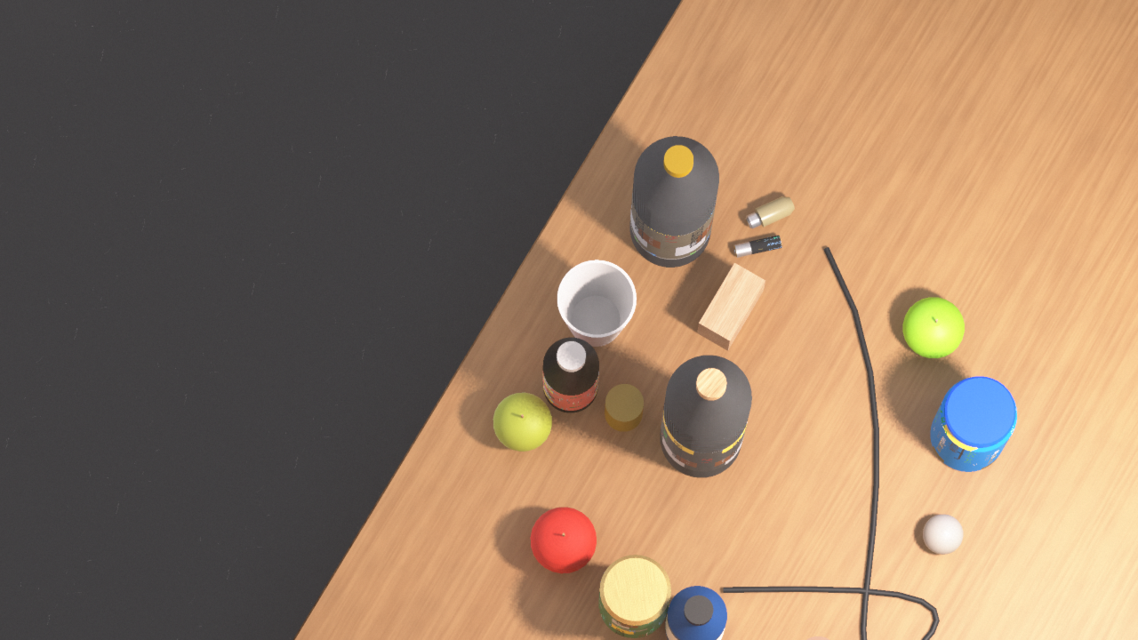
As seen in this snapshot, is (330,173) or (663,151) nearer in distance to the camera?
(663,151)

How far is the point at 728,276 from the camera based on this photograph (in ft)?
15.317

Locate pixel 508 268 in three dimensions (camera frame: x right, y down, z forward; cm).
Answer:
(-7.5, -6.5, 548.0)

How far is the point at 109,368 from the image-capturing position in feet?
17.888

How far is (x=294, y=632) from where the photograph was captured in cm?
538.7

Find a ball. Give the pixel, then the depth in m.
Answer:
[942, 534], 4.626 m

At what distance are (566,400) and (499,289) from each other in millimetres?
864

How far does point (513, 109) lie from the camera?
5521 mm

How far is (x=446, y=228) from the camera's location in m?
5.490

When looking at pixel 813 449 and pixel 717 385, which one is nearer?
pixel 717 385

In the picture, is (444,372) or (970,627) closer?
(970,627)

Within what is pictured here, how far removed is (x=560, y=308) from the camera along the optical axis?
4.603m

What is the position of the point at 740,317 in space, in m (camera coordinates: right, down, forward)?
(0.182, -0.002, 4.660)

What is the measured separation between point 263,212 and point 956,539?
4.022ft

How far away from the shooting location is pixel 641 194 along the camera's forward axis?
4.498m

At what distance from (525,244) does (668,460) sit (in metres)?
0.860

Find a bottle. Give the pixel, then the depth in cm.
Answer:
(673, 201), 447.7 cm

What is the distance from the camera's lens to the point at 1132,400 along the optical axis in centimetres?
470.0

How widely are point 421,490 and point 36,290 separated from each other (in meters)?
0.969
